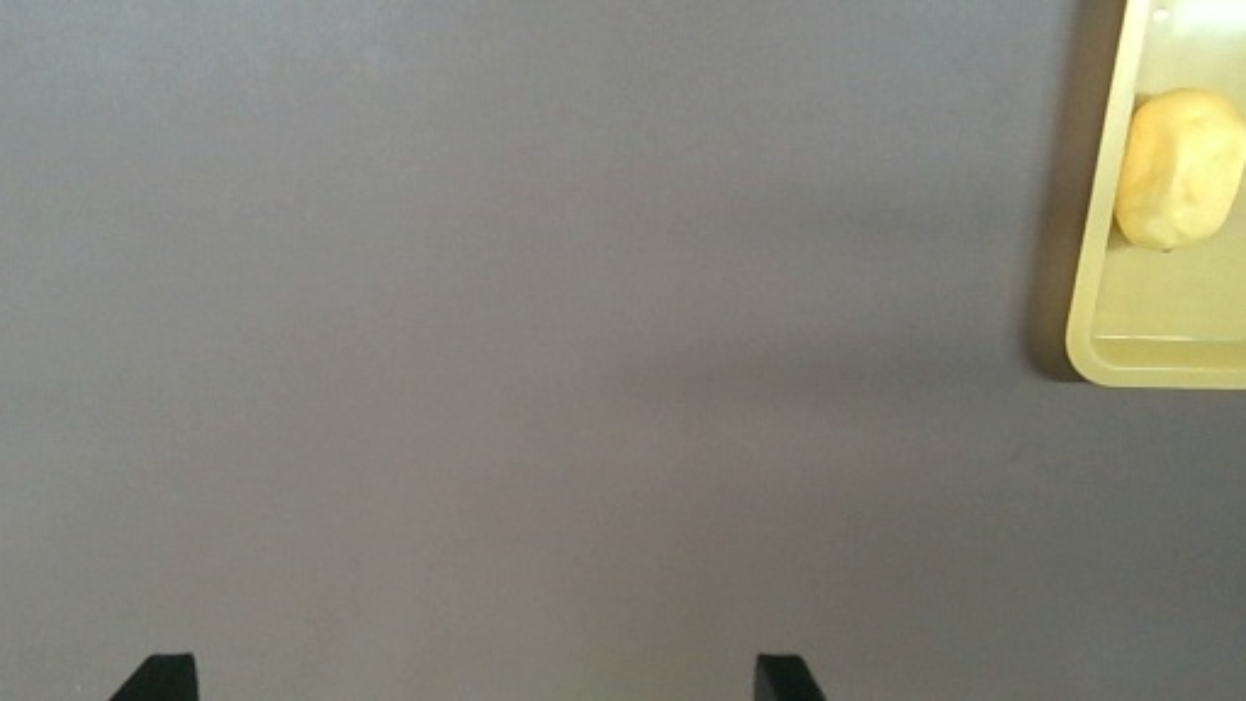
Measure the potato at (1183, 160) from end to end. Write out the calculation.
Real size ≈ 9.1 cm
Opposite edges: (1165, 249), (1199, 89)
Size in pixels = √((1199 − 1165)² + (249 − 89)²) = 164 px
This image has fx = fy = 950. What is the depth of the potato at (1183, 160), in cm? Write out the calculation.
Distance from the camera = focal length × real size ÷ size in pixels = 950 × 9.1 ÷ 164 = 52.7 cm
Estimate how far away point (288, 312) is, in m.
0.61
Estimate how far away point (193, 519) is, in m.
0.65
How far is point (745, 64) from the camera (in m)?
0.56
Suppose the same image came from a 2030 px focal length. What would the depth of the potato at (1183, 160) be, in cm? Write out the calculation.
Distance from the camera = focal length × real size ÷ size in pixels = 2030 × 9.1 ÷ 164 = 112.6 cm
